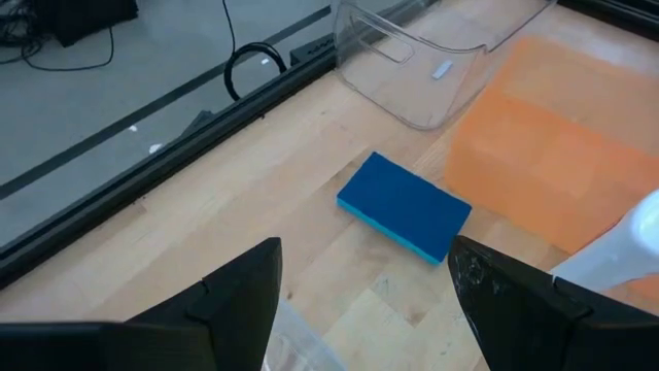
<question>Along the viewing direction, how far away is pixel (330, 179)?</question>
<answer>Approximately 32.7 centimeters.</answer>
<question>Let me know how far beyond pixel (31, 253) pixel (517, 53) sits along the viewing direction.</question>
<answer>Just about 10.3 centimeters.</answer>
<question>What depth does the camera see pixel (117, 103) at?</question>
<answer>156.3 centimeters or so.</answer>
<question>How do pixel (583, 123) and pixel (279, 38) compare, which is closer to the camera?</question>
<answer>That's pixel (583, 123).</answer>
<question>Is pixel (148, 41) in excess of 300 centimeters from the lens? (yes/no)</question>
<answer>No</answer>
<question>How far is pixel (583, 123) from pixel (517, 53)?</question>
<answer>I get 10.7 centimeters.</answer>
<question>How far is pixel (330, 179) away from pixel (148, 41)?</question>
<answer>Estimated: 199.3 centimeters.</answer>
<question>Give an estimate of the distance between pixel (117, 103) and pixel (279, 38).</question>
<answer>Roughly 90.9 centimeters.</answer>
